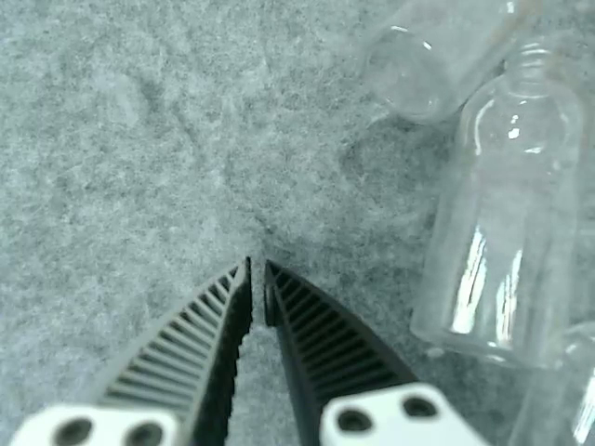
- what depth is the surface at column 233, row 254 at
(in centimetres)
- roughly 14.6 centimetres
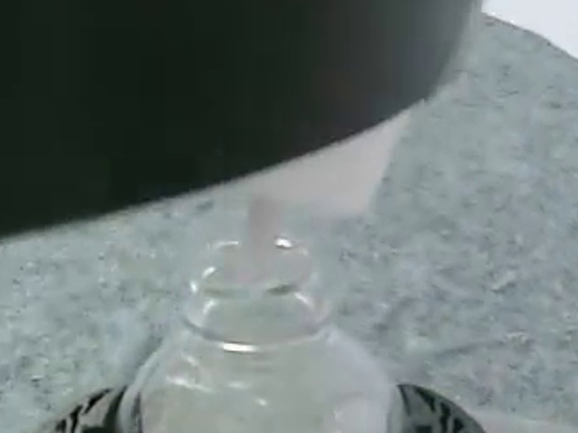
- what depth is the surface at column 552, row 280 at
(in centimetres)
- roughly 32.9 centimetres
